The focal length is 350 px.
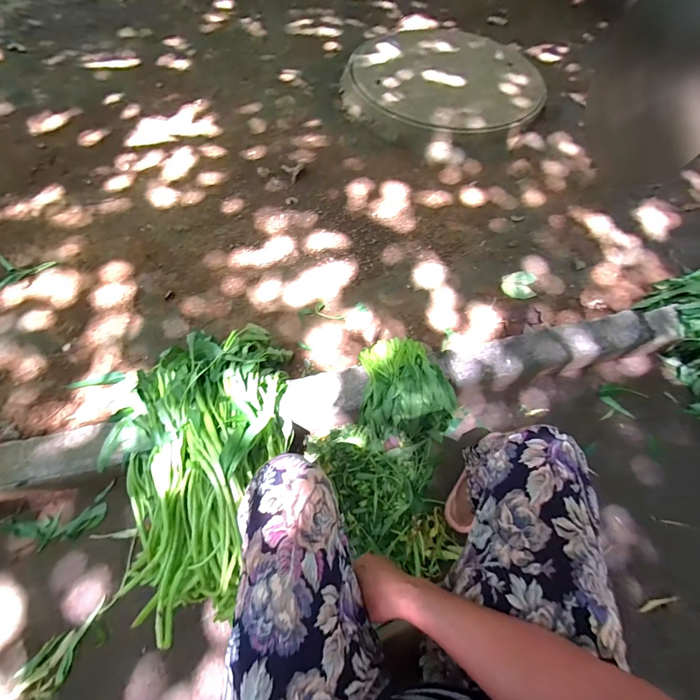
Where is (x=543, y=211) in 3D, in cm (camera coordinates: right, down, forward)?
(63.5, -45.5, 115.4)

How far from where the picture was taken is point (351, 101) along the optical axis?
4.458 feet

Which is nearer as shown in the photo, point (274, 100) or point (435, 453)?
point (435, 453)

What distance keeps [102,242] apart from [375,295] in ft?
2.737

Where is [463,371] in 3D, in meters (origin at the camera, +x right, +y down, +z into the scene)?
(0.250, 0.047, 0.778)

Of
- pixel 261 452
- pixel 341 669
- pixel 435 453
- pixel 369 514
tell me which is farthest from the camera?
pixel 435 453

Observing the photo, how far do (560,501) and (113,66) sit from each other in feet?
6.957

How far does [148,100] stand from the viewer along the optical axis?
139.3 cm

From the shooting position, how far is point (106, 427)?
2.293 feet

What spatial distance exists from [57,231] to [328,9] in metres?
1.793

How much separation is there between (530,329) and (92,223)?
4.369 feet

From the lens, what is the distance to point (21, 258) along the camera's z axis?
1.018 metres

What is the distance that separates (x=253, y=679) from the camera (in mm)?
306

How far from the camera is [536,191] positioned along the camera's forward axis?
1177 millimetres

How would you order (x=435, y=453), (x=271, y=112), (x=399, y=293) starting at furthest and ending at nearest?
(x=271, y=112) > (x=399, y=293) > (x=435, y=453)

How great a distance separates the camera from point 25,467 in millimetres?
671

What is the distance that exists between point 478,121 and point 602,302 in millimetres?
761

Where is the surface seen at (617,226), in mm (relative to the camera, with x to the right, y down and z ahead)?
(824, -381, 1081)

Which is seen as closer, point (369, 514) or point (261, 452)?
point (261, 452)

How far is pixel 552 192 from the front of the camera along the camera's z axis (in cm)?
121.2

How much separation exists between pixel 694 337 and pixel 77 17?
276.8 cm

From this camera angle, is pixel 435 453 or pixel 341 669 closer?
pixel 341 669

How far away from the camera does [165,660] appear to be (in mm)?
643
